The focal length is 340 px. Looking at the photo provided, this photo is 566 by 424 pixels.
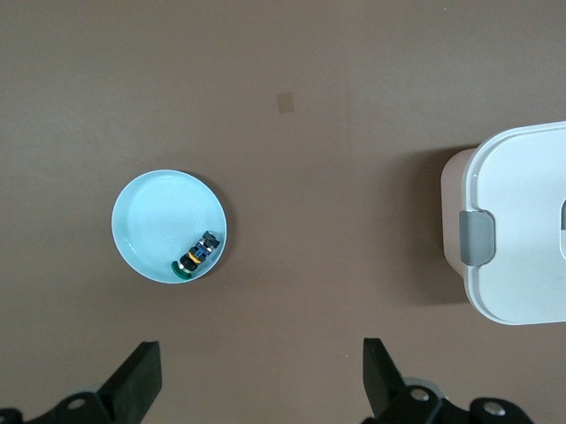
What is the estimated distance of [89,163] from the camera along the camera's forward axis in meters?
0.54

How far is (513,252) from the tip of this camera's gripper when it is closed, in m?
0.36

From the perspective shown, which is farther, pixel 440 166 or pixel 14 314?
pixel 14 314

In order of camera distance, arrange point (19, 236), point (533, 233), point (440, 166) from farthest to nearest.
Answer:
1. point (19, 236)
2. point (440, 166)
3. point (533, 233)

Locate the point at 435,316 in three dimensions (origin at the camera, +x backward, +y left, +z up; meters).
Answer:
(-0.572, -0.251, -0.169)

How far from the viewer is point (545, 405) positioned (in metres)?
0.59

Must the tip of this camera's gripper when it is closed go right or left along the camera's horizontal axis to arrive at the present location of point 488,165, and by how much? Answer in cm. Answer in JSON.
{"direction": "right", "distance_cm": 23.6}

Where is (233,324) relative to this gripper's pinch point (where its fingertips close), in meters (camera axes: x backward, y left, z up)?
(-0.421, 0.078, -0.124)

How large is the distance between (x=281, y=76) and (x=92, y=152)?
0.32m

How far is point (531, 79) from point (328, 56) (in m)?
0.30

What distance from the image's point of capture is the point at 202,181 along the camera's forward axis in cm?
54.4

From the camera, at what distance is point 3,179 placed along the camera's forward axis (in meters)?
0.55

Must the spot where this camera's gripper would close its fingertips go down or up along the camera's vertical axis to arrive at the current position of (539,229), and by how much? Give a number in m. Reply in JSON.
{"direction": "up", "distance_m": 0.047}

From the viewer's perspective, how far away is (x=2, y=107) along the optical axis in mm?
533

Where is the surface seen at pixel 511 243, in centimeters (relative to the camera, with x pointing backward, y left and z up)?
(-39.3, -26.1, -3.2)

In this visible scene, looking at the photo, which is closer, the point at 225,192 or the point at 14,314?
the point at 225,192

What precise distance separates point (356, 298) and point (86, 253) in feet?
1.51

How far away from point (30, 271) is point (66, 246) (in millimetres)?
82

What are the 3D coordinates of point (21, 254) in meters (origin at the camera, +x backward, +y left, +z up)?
(-0.575, 0.447, -0.066)

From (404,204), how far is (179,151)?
36.5cm

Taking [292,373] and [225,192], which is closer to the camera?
[225,192]

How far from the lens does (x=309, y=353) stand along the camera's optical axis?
590mm

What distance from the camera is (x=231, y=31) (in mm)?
504

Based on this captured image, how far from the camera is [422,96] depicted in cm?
51.2

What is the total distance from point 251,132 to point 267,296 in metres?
0.27

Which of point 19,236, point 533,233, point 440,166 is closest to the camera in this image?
point 533,233

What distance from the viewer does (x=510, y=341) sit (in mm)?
575
